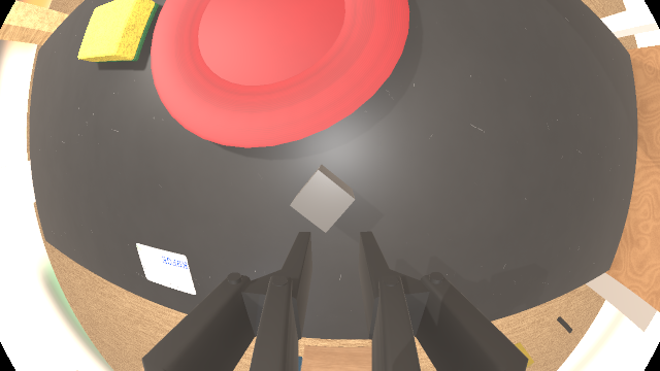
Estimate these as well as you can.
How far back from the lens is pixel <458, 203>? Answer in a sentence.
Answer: In this image, the depth of pixel <458, 203> is roughly 17.9 centimeters.
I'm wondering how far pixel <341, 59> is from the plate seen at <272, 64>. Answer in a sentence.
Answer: distance from the plate seen at <272, 64> to pixel <341, 59> is roughly 5.4 centimeters
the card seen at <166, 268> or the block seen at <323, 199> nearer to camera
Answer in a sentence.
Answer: Of the card seen at <166, 268> and the block seen at <323, 199>, the lower depth value goes to the block.
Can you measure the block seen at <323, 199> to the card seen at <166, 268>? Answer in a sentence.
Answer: Measured point to point, the block seen at <323, 199> and the card seen at <166, 268> are 21.3 centimeters apart.
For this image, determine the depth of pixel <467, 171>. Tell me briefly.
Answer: The image puts pixel <467, 171> at a depth of 17.2 centimeters.
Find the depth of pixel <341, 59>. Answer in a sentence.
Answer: From where the picture was taken, pixel <341, 59> is about 15.0 centimeters away.
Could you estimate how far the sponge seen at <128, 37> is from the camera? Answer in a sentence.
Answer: In this image, the depth of the sponge seen at <128, 37> is roughly 12.7 centimeters.
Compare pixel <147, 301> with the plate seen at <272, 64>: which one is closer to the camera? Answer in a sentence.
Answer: For pixel <147, 301> versus the plate seen at <272, 64>, closer to the camera is the plate seen at <272, 64>.
